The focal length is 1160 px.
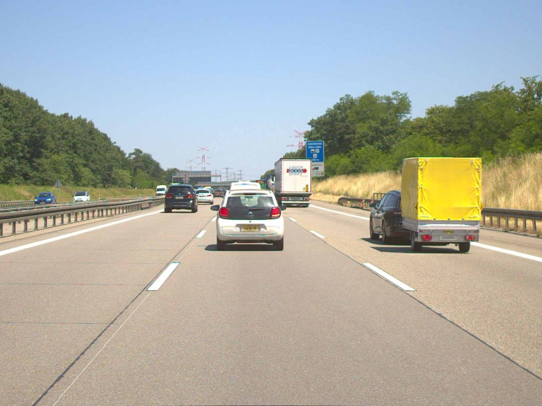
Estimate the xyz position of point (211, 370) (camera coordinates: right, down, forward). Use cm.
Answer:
(-51, 142, 987)

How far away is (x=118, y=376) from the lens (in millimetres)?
9531

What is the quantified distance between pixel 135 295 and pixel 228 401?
8251mm

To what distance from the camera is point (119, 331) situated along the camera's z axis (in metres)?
12.3

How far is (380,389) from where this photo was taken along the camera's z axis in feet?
29.2

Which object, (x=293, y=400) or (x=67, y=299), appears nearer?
(x=293, y=400)

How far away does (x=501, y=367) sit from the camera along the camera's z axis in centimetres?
1002

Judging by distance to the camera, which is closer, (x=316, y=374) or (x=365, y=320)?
(x=316, y=374)

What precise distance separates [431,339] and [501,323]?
1873 millimetres

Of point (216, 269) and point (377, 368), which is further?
point (216, 269)

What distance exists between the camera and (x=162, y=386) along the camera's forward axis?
9.01m

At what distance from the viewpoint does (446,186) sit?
2571 cm

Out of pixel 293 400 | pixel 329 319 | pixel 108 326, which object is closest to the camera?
pixel 293 400

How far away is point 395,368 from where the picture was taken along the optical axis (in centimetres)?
988

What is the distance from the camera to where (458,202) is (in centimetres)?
2569

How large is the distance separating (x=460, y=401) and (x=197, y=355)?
2962mm

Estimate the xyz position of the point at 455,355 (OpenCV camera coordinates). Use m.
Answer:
(1.70, 1.39, 10.69)

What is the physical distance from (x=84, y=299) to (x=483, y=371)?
7.32m

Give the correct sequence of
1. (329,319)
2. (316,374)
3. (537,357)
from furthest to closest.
1. (329,319)
2. (537,357)
3. (316,374)

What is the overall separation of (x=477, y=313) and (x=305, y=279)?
5514 millimetres

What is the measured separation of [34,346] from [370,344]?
327cm

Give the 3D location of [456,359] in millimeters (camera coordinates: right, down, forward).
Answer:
(1647, 1385, 10334)

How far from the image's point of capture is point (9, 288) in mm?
17206
